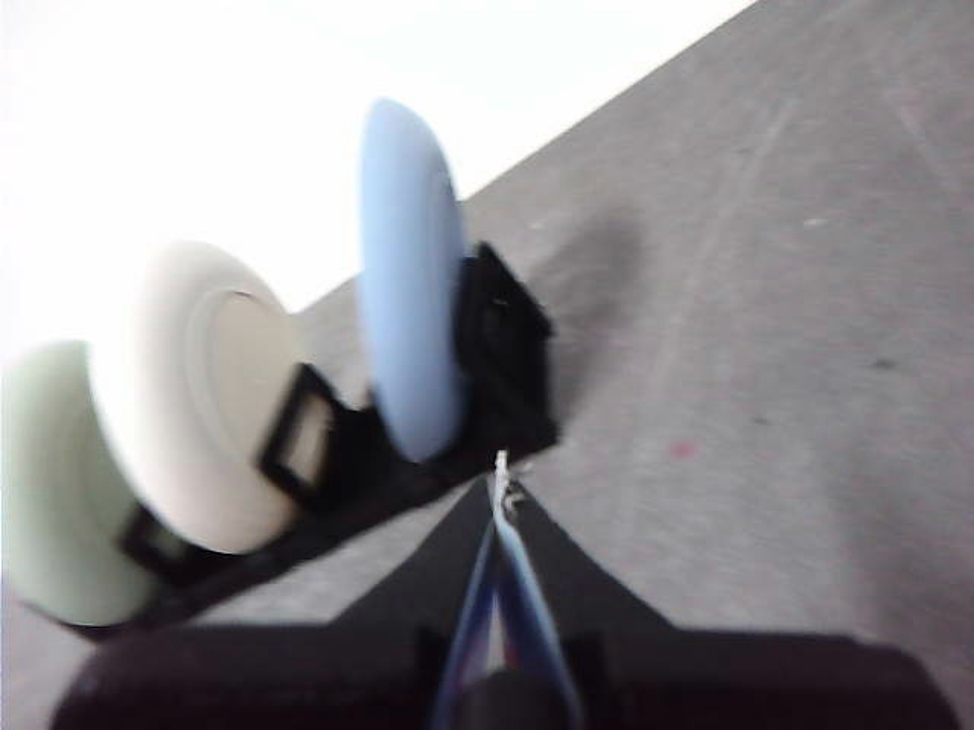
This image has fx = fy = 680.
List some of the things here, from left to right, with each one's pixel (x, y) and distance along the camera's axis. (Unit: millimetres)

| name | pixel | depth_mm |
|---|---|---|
| white plate | [66, 501] | 427 |
| white plate | [200, 358] | 380 |
| white plate | [411, 222] | 306 |

